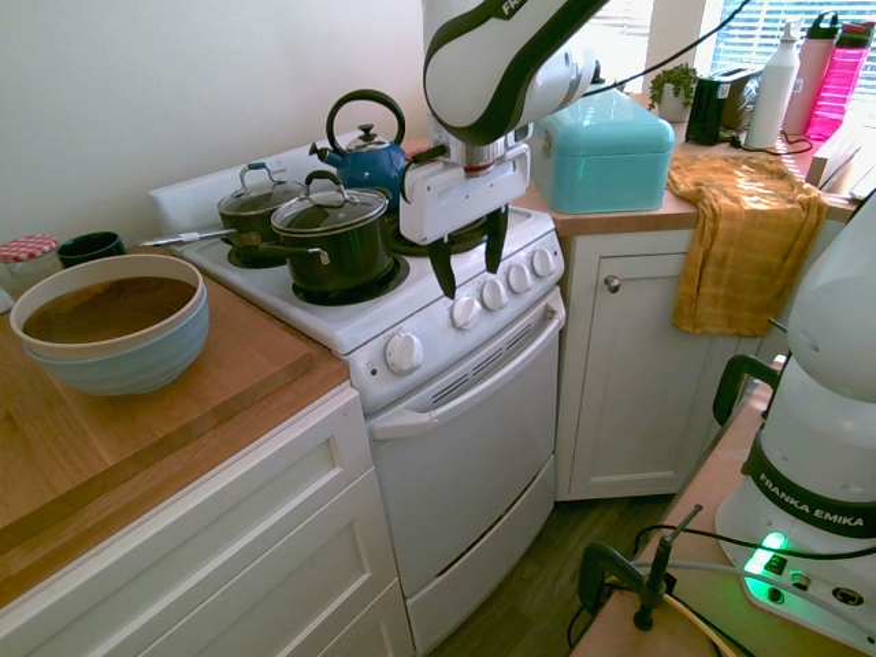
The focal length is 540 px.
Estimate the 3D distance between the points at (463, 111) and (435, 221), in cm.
17.3
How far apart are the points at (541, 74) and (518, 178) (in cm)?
23.1
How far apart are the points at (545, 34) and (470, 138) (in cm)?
10.5
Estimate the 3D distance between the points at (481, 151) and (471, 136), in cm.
12.5
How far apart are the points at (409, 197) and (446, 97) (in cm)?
15.1
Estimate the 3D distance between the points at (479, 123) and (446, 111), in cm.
3.1
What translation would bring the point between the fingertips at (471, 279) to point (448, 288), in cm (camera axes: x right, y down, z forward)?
-3.2, 1.4, -3.9
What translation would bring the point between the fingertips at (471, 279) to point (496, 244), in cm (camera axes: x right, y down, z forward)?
3.2, -4.7, -0.7
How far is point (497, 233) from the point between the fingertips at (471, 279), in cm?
7.0
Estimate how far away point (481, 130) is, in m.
0.457
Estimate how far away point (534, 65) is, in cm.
41.1
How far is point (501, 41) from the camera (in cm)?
41.0
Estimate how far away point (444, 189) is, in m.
0.603
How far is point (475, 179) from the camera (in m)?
0.633
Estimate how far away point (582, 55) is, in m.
0.493
